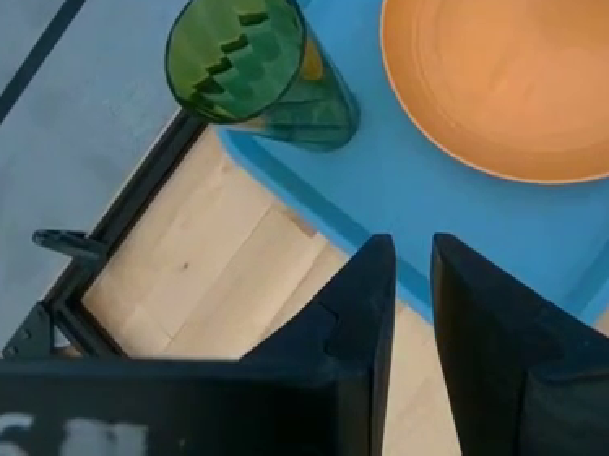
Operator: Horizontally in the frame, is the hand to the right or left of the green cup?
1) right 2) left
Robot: 1) right
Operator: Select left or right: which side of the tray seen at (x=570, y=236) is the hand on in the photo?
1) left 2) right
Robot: 1) left
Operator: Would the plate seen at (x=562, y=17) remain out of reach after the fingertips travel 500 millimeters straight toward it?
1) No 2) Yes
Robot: 1) No
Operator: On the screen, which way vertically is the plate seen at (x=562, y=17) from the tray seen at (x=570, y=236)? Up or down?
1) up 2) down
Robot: 1) up
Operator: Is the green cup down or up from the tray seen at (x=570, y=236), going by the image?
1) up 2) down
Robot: 1) up
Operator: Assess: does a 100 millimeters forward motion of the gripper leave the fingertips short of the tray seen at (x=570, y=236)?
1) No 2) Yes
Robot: 2) Yes
